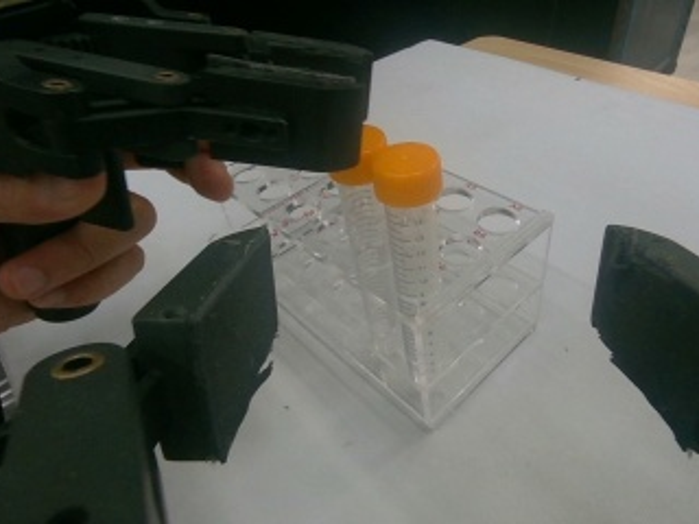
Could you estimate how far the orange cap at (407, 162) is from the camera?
14 cm

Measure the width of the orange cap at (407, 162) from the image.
2 cm

